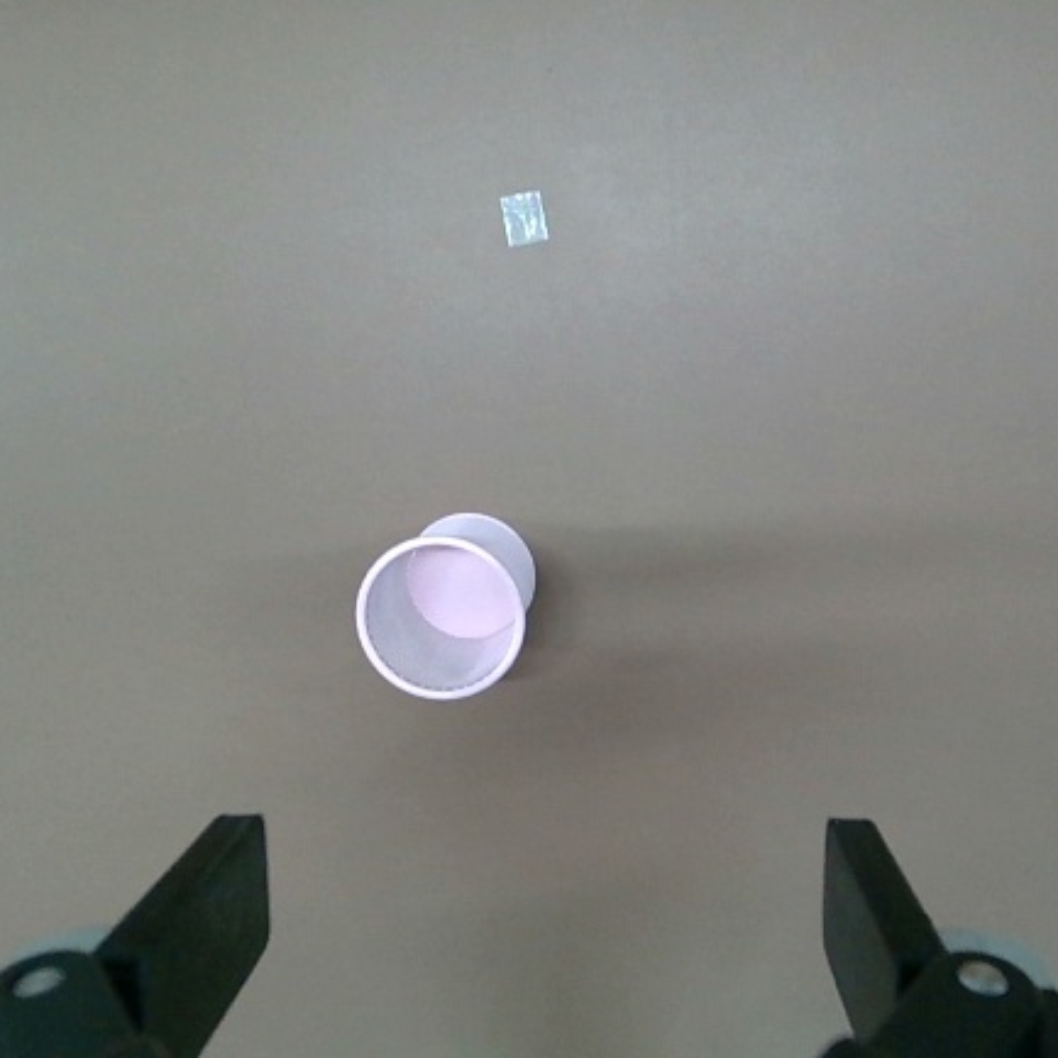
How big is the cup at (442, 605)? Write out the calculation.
Actual span ≈ 9.4 cm
Edge pixels: (357, 605), (529, 605)
Apparent span = 529 − 357 = 172 px
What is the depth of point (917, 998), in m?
0.10
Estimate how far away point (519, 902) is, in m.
0.63
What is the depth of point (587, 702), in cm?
61.0
